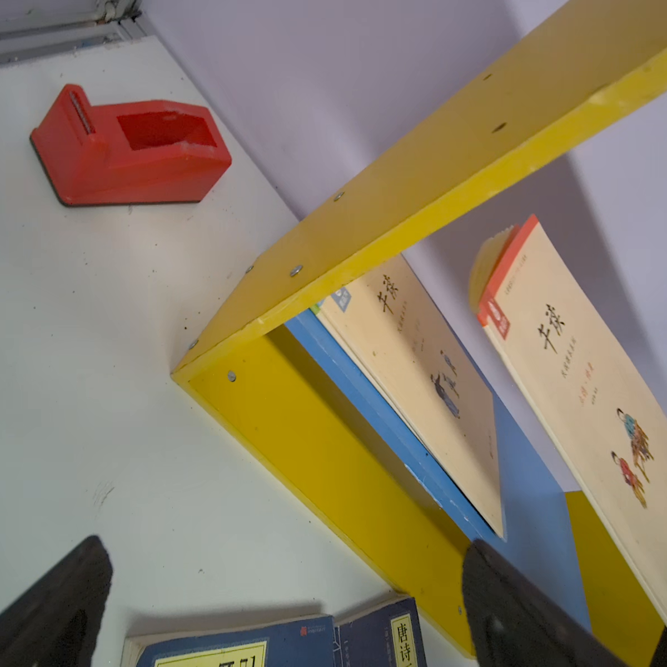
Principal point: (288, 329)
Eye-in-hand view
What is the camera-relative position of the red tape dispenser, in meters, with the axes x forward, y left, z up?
(0.303, 0.118, 0.144)
